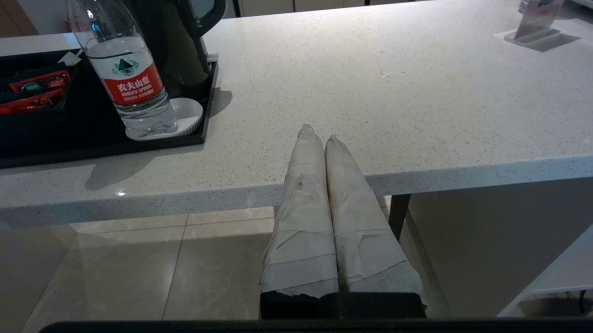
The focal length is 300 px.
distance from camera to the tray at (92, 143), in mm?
390 mm
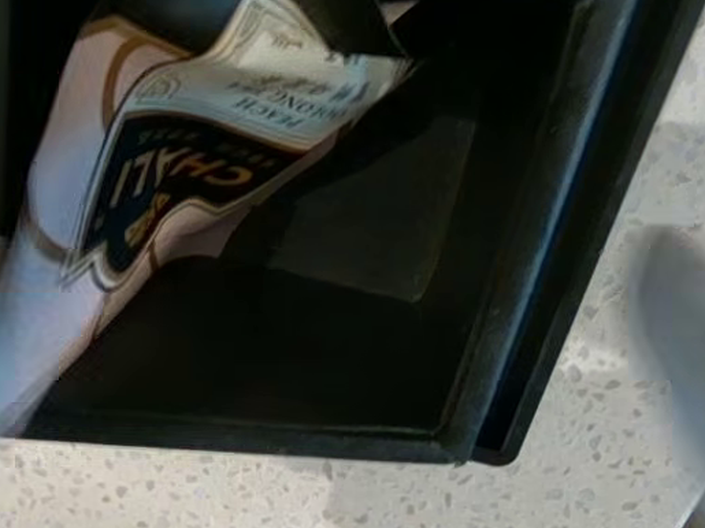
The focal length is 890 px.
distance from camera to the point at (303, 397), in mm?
159 mm
